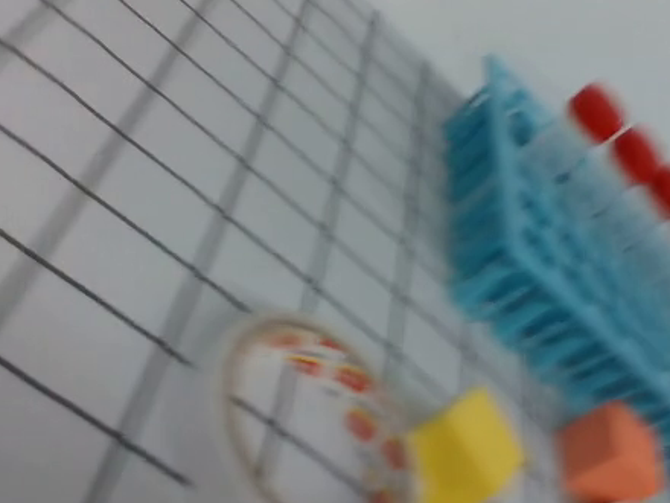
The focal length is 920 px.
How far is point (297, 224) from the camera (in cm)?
39.2
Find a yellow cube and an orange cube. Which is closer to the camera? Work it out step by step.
Yellow cube: pixel (466, 450), depth ≈ 32.6 cm
Orange cube: pixel (608, 450), depth ≈ 43.9 cm
Depths: 32.6 < 43.9
Closer: yellow cube
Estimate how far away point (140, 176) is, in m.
0.330
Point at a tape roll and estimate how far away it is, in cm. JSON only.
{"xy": [242, 493], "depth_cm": 25.8}
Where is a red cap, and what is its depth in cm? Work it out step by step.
Position in the image: (599, 115)
Opposite edges: (579, 93), (615, 134)
Apparent size = √((615 - 579)² + (134 - 93)²) = 55 px
Actual size ≈ 2.8 cm
Depth = focal length · actual size / apparent size = 920 · 2.8 / 55 = 46.8 cm
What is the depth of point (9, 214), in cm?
27.4
